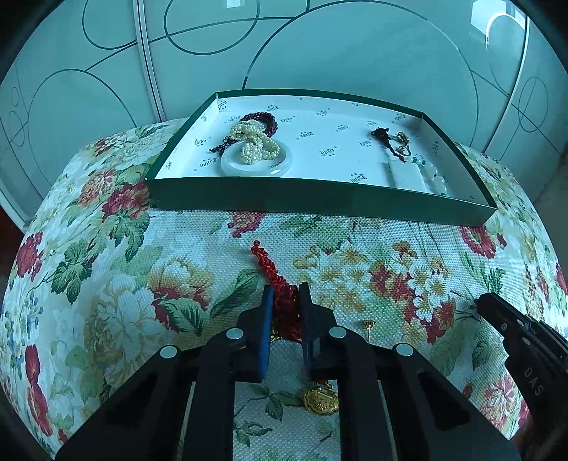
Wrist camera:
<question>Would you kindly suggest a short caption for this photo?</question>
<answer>Robot gripper handling jewellery near a tray</answer>
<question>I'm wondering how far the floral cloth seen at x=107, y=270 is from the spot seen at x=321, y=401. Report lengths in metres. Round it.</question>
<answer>about 0.18 meters</answer>
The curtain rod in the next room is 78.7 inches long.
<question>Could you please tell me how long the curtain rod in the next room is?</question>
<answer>78.7 inches</answer>
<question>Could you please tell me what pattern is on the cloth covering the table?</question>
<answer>Flowers and leaves</answer>
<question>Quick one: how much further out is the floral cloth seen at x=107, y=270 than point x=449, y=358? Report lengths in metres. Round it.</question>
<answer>about 0.03 meters</answer>
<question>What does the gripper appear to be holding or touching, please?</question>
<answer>A red beaded strand</answer>
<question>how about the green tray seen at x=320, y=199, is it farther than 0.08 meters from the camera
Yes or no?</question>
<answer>yes</answer>
